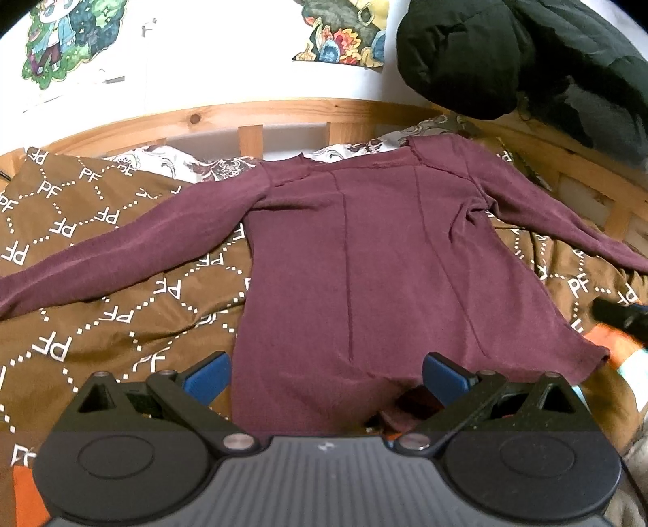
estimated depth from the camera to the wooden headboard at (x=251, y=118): 51 centimetres.
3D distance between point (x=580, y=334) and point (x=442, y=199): 28 centimetres.
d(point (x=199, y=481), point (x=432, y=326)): 26 centimetres.
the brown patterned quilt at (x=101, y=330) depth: 21 centimetres.
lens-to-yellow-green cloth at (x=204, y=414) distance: Not found.
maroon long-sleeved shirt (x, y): (x=364, y=264)
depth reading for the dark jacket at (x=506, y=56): 31 centimetres.
